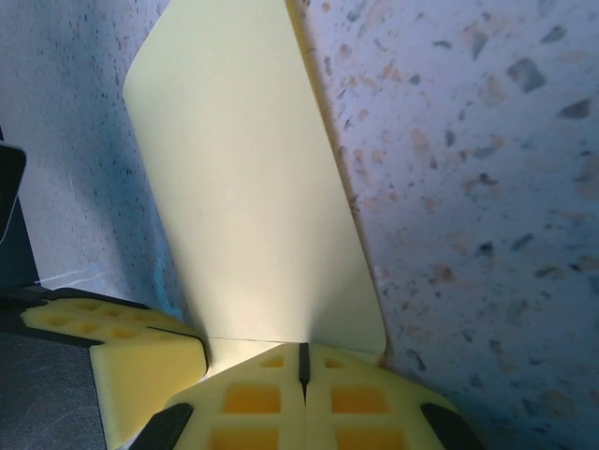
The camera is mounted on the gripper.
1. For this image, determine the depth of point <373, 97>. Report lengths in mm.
66 mm
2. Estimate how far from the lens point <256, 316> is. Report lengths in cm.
11.1 cm
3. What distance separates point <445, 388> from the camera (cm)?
6.8 cm
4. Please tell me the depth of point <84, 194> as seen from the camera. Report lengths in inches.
9.2 in
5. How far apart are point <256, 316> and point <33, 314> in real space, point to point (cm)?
8.2 cm
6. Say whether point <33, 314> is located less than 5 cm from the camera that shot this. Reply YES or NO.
NO
